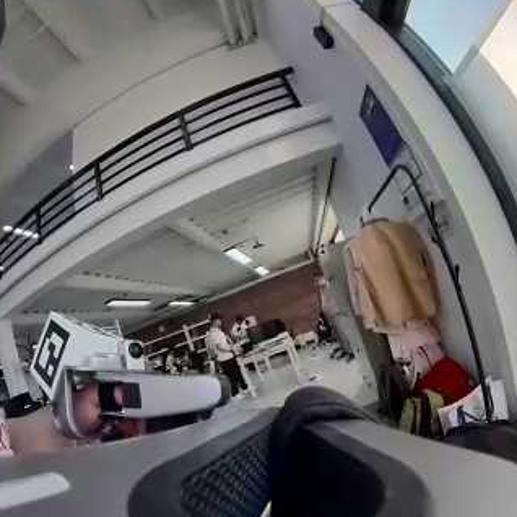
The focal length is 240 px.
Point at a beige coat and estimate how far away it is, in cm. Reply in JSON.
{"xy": [392, 291], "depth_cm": 158.3}
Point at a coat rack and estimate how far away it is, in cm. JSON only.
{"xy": [400, 166], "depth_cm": 106.1}
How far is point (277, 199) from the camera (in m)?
3.525
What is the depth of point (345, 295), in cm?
266.6
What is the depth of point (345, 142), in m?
2.063
